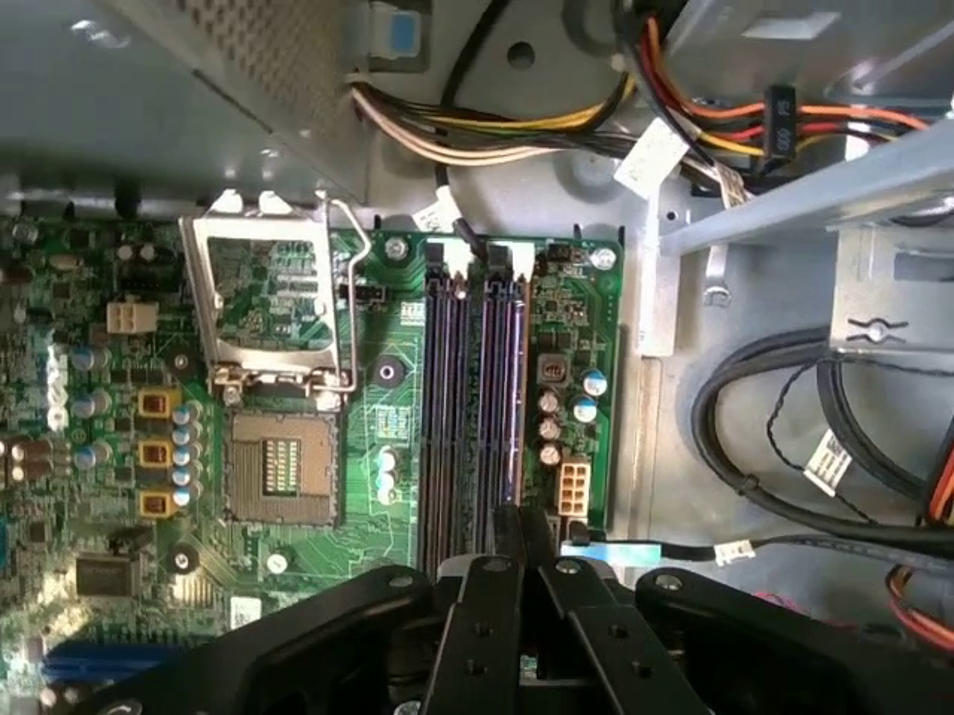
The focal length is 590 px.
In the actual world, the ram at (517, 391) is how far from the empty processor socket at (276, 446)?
That's roughly 9.1 cm.
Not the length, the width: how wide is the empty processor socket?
Just about 3.8 cm.
